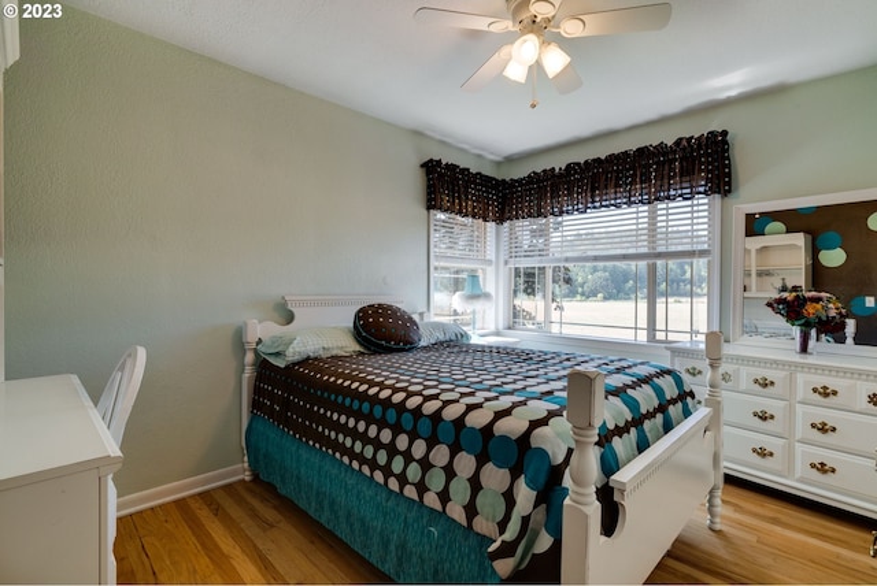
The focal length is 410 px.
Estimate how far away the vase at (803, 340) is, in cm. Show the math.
Opposite edges: (804, 327), (804, 354)
Real span ≈ 16.1 cm
Apparent span = 354 - 327 = 27 px
Distance = focal length × real span / apparent span = 410 × 16.1 / 27 = 244.5 cm
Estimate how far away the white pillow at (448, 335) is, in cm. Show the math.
Opposite edges: (420, 339), (470, 335)
Real span ≈ 35.6 cm
Apparent span = √((470 - 420)² + (339 - 335)²) = 50 px
Distance = focal length × real span / apparent span = 410 × 35.6 / 50 = 291.9 cm
